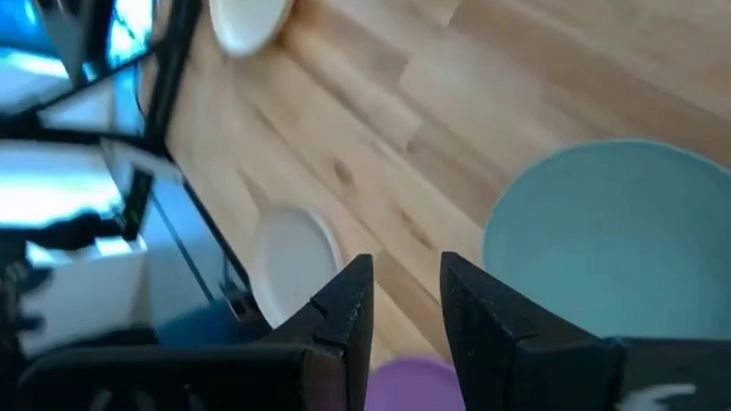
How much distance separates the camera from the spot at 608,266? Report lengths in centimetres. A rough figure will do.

around 28 cm

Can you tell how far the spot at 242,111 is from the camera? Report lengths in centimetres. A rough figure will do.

around 57 cm

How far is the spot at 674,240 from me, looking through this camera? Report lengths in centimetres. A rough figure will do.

around 26 cm

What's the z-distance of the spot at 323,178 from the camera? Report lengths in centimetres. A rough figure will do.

around 47 cm

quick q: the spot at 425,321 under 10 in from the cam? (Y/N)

N

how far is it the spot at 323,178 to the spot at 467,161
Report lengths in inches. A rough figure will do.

around 8 in

